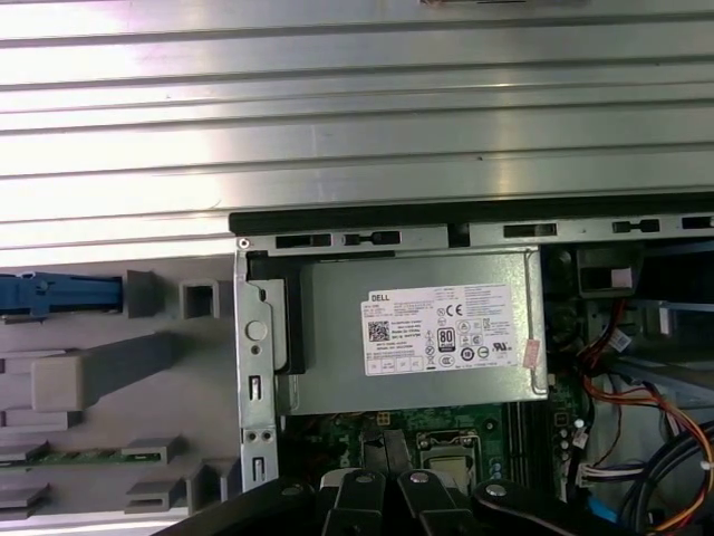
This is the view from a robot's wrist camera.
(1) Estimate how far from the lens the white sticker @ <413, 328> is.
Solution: 0.223 m
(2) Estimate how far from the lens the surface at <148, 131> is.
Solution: 0.383 m
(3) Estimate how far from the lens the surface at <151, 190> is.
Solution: 0.381 m
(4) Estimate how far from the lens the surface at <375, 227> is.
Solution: 0.214 m
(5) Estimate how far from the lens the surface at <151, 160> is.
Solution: 0.382 m
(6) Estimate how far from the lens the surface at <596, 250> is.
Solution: 0.227 m
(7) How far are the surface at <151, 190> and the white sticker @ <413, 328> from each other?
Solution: 0.279 m
